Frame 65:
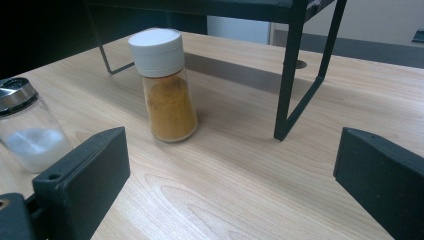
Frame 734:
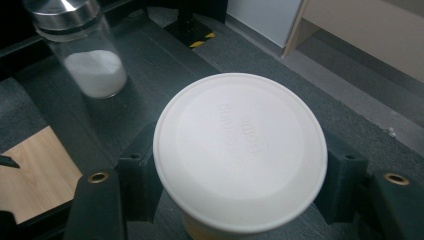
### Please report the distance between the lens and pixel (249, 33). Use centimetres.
213.1

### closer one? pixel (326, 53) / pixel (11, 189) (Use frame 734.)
pixel (11, 189)

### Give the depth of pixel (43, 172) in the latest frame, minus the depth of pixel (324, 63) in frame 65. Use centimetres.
16.2

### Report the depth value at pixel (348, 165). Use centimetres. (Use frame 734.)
7.4

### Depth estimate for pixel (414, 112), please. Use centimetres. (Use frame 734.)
159.0

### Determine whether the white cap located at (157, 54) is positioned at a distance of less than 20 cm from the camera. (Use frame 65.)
No.

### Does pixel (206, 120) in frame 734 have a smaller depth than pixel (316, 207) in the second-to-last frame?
Yes.

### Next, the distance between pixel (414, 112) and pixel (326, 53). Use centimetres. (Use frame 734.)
80.2

